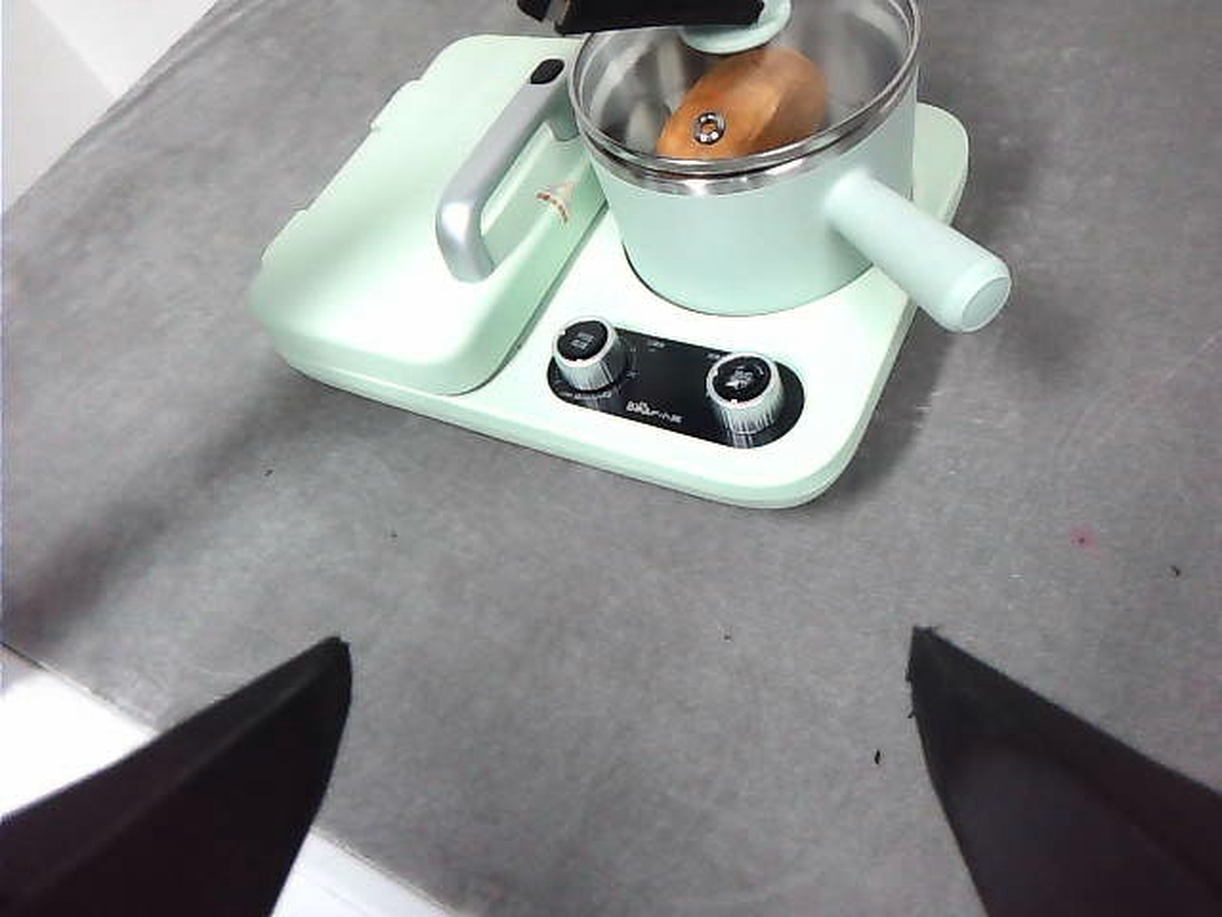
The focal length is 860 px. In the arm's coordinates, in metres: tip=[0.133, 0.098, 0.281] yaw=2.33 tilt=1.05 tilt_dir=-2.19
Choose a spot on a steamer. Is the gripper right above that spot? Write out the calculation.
Steamer: at (764, 213)
Spot straight below the gripper: below the image
Offset right in the image ≈ 0.018 m
Offset up in the image ≈ 0.254 m
Image right, in the arm's axes = (cos(yaw), sin(yaw)) = (cos(2.33), sin(2.33)) = (-0.688, 0.725)
Image up, in the arm's axes = (-sin(yaw), cos(yaw)) = (-0.725, -0.688)
Move = offset right × image right + offset up × image up = 0.018 × (-0.688, 0.725) + 0.254 × (-0.725, -0.688) = (-0.197, -0.162) m
Goal = tip + move = (0.133, 0.098) + (-0.197, -0.162) = (-0.064, -0.064) m
Distance to move = √((-0.197)² + (-0.162)²) = 0.255 m
Lined up (within 0.02 m)? 0.255 ≥ 0.02, so no
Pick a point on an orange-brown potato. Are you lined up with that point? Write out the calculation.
Orange-brown potato: at (755, 106)
Spot straight below the gripper: below the image
Offset right in the image ≈ 0.021 m
Offset up in the image ≈ 0.303 m
Image right, in the arm's axes = (cos(yaw), sin(yaw)) = (cos(2.33), sin(2.33)) = (-0.688, 0.725)
Image up, in the arm's axes = (-sin(yaw), cos(yaw)) = (-0.725, -0.688)
Move = offset right × image right + offset up × image up = 0.021 × (-0.688, 0.725) + 0.303 × (-0.725, -0.688) = (-0.234, -0.193) m
Goal = tip + move = (0.133, 0.098) + (-0.234, -0.193) = (-0.101, -0.095) m
Distance to move = √((-0.234)² + (-0.193)²) = 0.303 m
Lined up (within 0.02 m)? 0.303 ≥ 0.02, so no
